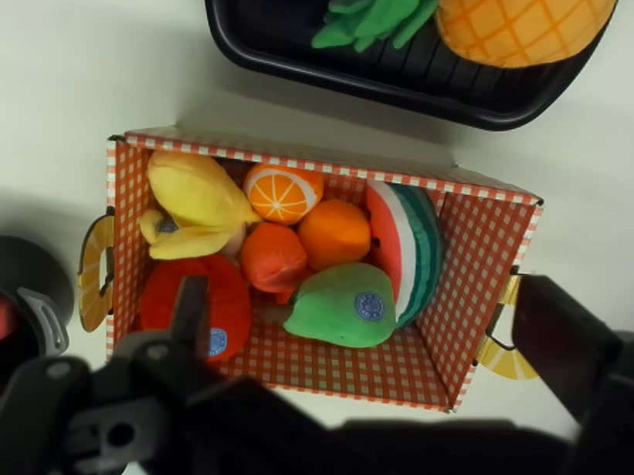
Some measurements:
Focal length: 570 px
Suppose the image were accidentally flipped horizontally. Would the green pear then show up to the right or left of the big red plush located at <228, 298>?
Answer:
left
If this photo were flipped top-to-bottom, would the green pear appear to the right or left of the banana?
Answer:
right
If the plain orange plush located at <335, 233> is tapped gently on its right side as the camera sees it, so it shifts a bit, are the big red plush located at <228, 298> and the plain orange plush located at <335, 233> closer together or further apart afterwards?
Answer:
closer together
